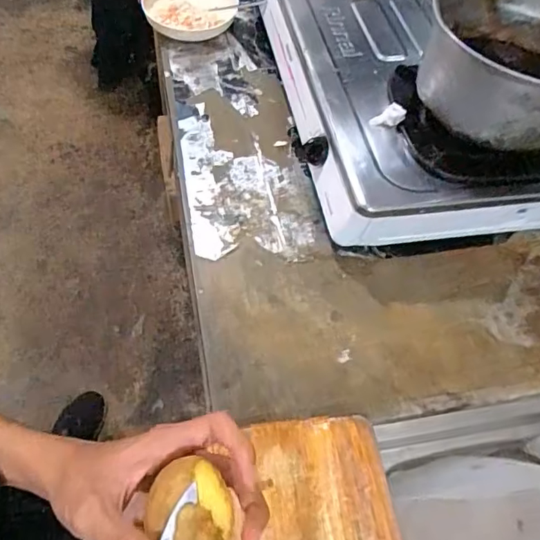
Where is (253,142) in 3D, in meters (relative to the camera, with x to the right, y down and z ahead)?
(-0.029, -0.210, 0.785)

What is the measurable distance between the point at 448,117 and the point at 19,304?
1256 mm

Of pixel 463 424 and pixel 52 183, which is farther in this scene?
pixel 52 183

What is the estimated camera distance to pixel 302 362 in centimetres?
64.3

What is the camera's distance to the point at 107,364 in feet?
4.526

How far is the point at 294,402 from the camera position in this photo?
62.4 centimetres

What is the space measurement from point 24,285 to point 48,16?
45.34 inches

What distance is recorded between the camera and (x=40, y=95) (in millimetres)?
1684

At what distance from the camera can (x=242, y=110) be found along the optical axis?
0.811 metres

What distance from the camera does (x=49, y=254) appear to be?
1483 mm

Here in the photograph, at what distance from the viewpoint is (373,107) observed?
682mm

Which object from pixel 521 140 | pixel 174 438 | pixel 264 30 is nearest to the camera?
pixel 174 438

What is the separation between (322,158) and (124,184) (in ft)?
3.508

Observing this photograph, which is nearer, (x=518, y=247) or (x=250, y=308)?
(x=250, y=308)

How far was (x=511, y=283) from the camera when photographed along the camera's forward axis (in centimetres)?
72.5

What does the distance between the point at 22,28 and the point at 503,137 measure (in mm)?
1896

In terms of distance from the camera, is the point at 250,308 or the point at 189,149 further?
the point at 189,149

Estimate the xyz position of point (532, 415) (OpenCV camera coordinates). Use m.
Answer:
(0.293, 0.157, 0.646)

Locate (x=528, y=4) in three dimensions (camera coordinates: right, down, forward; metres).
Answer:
(0.333, -0.347, 0.635)

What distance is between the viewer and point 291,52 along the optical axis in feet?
2.635

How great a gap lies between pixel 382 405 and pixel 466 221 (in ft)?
0.839

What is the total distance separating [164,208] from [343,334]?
1.046m

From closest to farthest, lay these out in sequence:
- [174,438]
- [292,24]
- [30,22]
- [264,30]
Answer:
[174,438]
[292,24]
[264,30]
[30,22]
